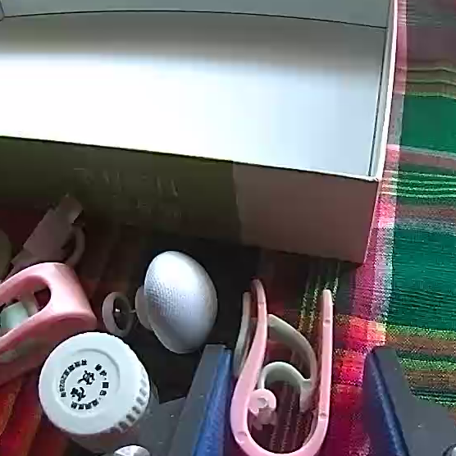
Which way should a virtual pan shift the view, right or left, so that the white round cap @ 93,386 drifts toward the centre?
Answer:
Left
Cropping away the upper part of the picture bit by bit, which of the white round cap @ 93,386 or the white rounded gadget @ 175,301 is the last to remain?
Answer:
The white round cap
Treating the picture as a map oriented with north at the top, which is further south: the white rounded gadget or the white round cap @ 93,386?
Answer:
The white round cap
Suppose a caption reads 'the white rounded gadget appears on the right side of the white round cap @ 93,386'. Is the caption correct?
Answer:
Yes
